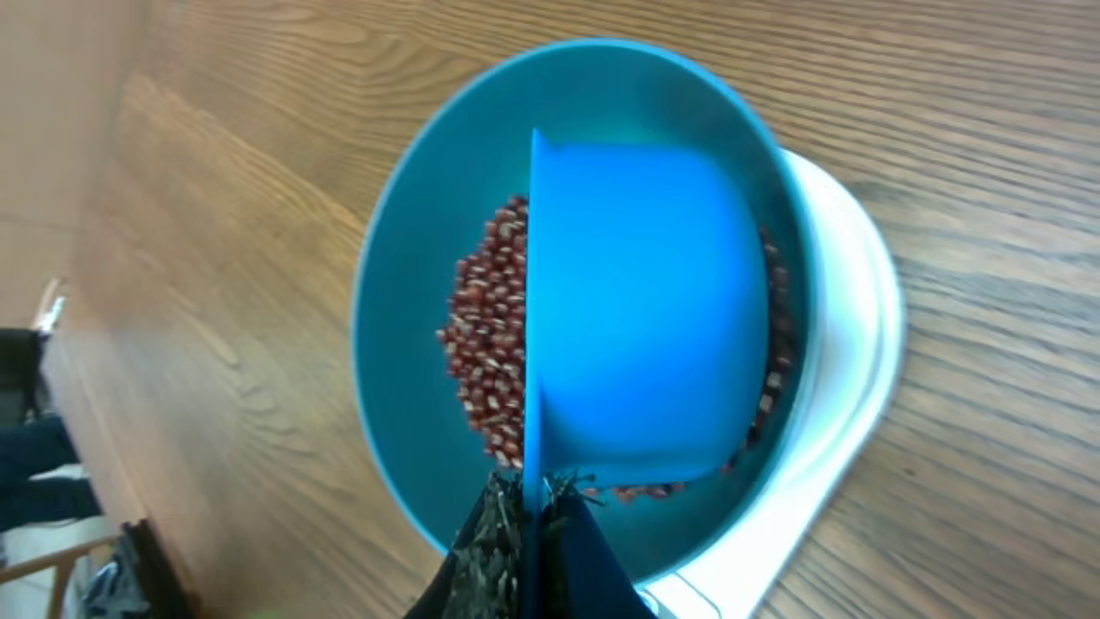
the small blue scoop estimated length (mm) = 71
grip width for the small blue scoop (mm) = 47
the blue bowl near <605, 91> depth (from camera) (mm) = 185
